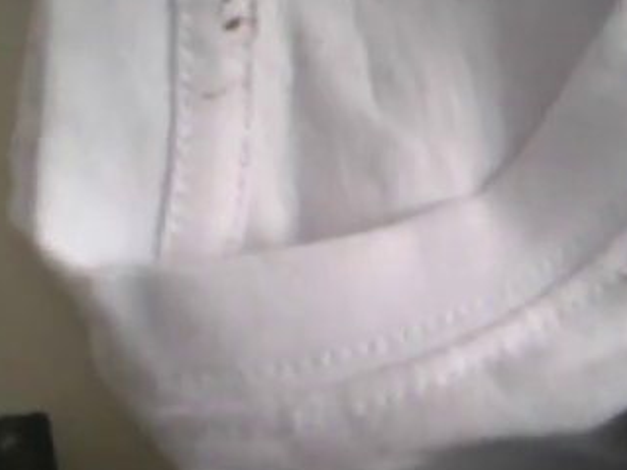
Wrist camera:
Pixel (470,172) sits 11.8 cm from the camera.
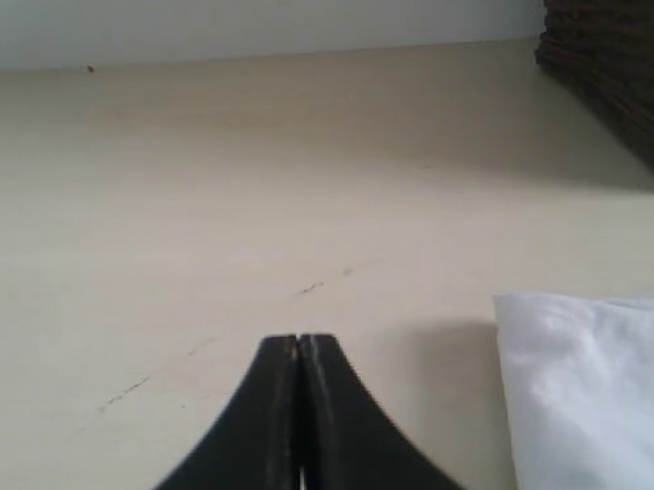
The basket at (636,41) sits 45.3 cm from the camera.
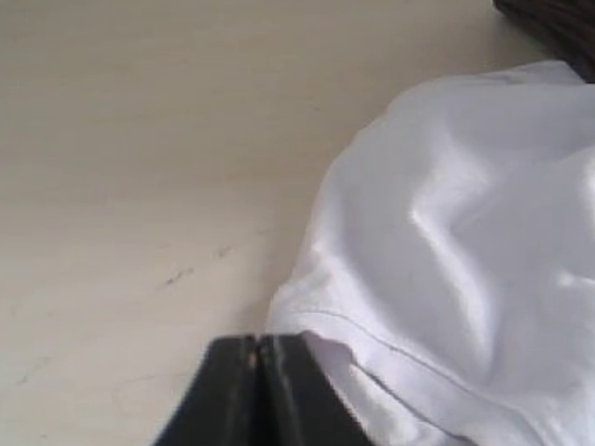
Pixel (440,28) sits 54.6 cm from the camera.
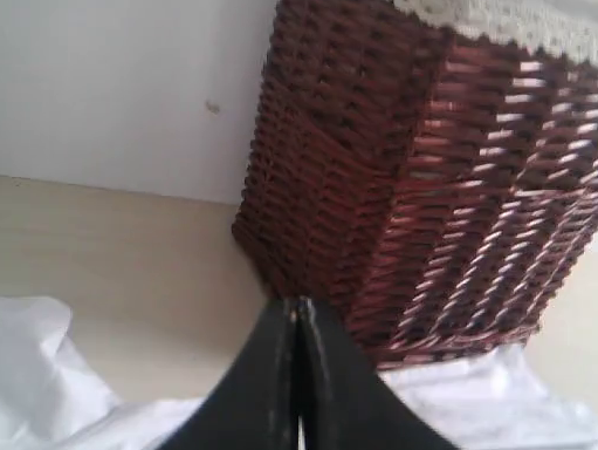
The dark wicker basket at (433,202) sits 41.2 cm from the camera.
